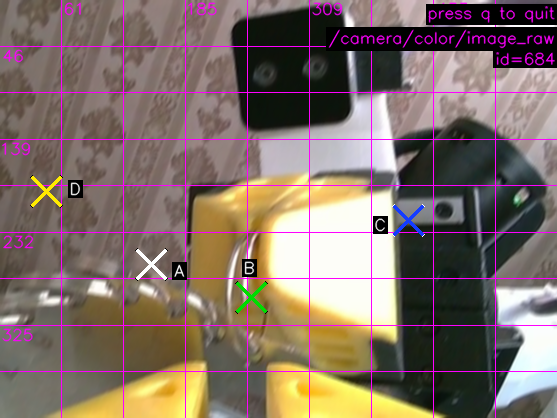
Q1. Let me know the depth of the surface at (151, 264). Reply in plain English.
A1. Around 743 mm.

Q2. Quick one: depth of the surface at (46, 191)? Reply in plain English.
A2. That's 722 mm.

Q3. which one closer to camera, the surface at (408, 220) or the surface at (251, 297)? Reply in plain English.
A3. The surface at (251, 297), by the look of it.

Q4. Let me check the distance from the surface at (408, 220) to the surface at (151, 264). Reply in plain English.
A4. I get 616 mm.

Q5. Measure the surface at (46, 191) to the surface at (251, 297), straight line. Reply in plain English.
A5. 710 mm or so.

